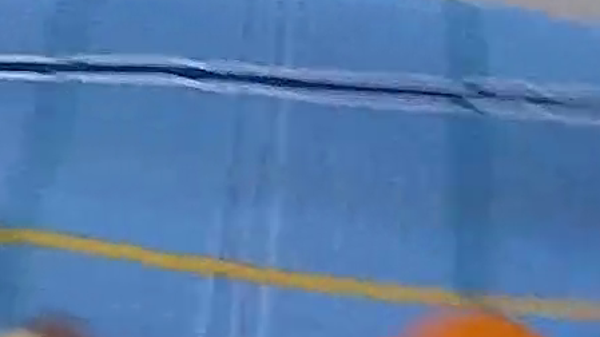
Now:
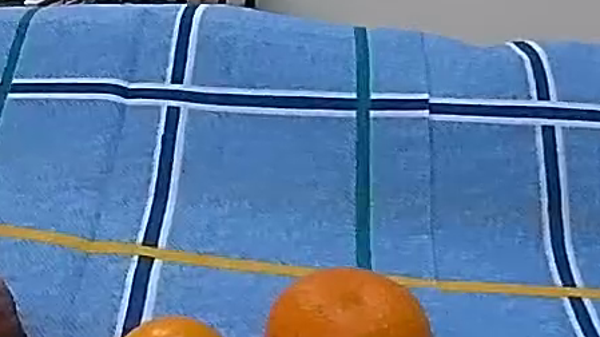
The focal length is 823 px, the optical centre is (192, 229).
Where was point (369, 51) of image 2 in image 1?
[461, 28]
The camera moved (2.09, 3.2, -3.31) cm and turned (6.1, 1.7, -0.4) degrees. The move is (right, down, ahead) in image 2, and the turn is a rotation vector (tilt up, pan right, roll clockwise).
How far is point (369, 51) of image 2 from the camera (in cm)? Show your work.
Match in image 1: (461, 28)
Lens distortion: too large to triangulate
Depth ≈ 33.4 cm
